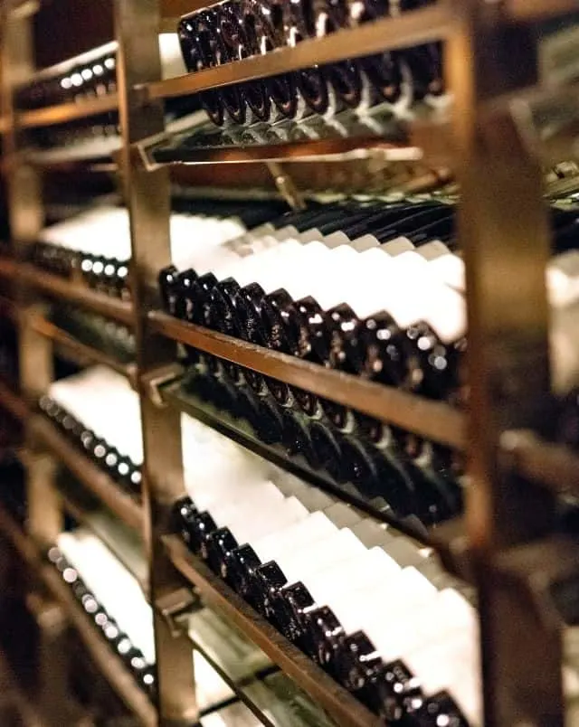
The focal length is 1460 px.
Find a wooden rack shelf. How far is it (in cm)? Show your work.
Position in the image: (325, 382)
Endpoints: (148, 316), (463, 433)
Span in the image = sqrt((463 - 148)**2 + (433 - 316)**2) = 336 px
Physical span ~ 52.0 cm
Distance from the camera = focal length * physical span / span in the image = 1460 * 52.0 / 336 = 226.0 cm
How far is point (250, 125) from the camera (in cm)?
274.3
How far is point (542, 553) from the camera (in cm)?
198.2
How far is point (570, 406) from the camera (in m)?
1.954
